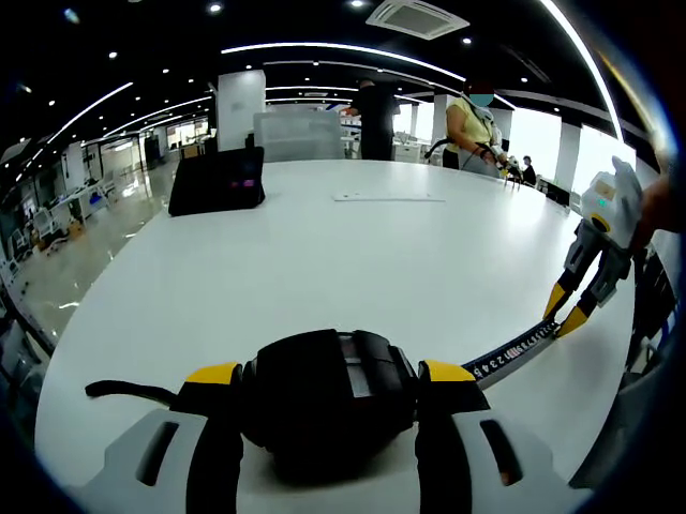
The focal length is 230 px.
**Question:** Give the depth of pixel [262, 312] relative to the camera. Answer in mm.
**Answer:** 216

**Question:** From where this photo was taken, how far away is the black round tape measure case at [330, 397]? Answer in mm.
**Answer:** 68

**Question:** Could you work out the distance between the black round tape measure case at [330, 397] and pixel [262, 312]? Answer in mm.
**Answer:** 165

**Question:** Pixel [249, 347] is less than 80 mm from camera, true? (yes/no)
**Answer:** no

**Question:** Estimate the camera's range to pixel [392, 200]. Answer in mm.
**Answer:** 525

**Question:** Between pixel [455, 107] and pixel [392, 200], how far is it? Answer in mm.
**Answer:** 1259

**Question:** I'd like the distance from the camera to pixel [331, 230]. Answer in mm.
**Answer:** 373

